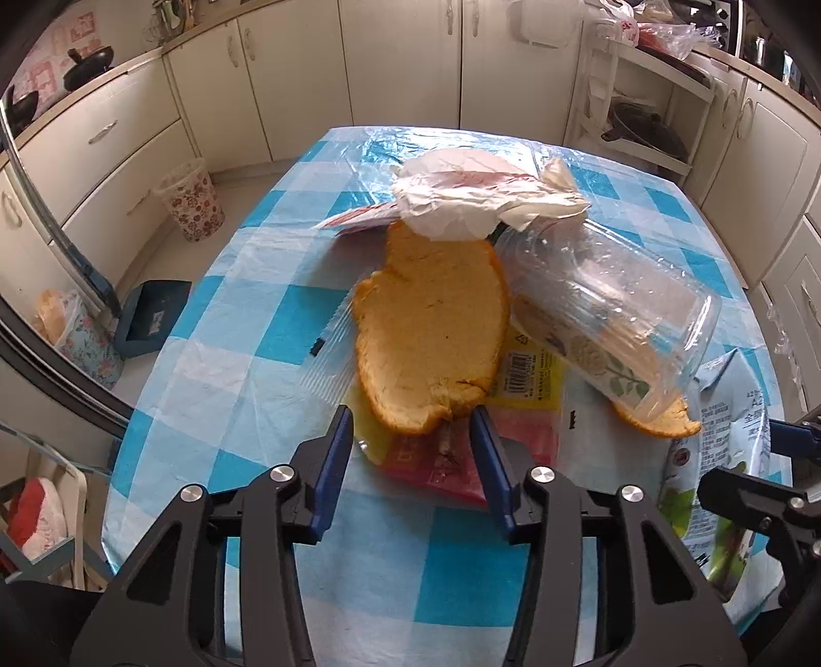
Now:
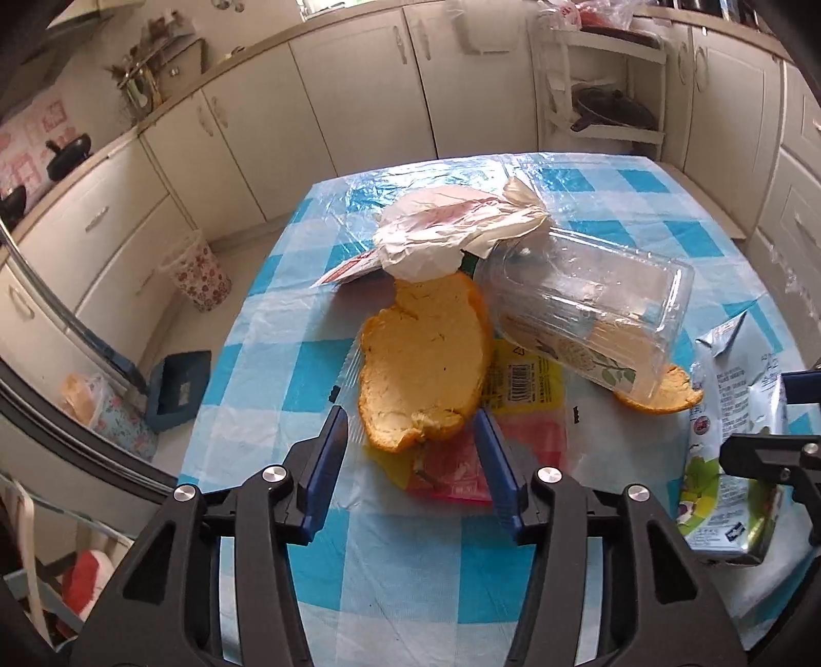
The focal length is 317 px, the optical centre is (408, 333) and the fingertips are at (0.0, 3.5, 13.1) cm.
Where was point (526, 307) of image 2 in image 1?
[548, 292]
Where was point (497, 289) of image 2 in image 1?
[521, 267]
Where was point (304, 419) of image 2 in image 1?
[277, 368]
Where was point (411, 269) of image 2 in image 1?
[436, 225]
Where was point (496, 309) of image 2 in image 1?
[514, 288]
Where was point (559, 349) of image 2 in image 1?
[570, 346]
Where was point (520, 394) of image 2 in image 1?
[518, 386]
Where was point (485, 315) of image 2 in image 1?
[505, 290]
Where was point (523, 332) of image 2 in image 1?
[535, 319]
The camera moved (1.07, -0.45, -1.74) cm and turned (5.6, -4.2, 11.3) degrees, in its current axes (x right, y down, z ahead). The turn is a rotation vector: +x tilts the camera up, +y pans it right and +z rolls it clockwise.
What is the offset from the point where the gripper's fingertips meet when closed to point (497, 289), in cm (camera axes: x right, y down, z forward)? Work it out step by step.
Same point in image 1: (521, 267)
Lens distortion: small
With the camera's turn undone = (521, 267) rotated by (-5.6, 4.2, -11.3) degrees = (533, 274)
Shift in x = 533 - 497 = 36 px
Pixels from centre = 533 - 408 = 125 px
Depth = (focal length * move right - pixels from centre * move ahead) / shift = (317 * 1.07 - 125 * (-1.74)) / 36 = (339.19 - (-217.5)) / 36 = 556.69 / 36 = 15.5 cm
Right of the camera ~ 4.5 cm
Down from the camera ~ -2.2 cm
Offset = (right, down, depth) - fingertips = (4.5, -2.2, 15.5) - (0.0, 3.5, 13.1) = (4.5, -5.7, 2.4) cm
Between the fingers? no
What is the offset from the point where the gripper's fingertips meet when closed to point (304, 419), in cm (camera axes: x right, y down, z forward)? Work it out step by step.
Same point in image 1: (277, 368)
Lens distortion: small
With the camera's turn undone = (277, 368) rotated by (-5.6, 4.2, -11.3) degrees = (313, 421)
Shift in x = 313 - 304 = 9 px, too small to triangulate
Depth ~ 18.0 cm
Right of the camera ~ -6.3 cm
Down from the camera ~ 5.2 cm
Offset = (right, down, depth) - fingertips = (-6.3, 5.2, 18.0) - (0.0, 3.5, 13.1) = (-6.3, 1.7, 4.9) cm
Between the fingers? no
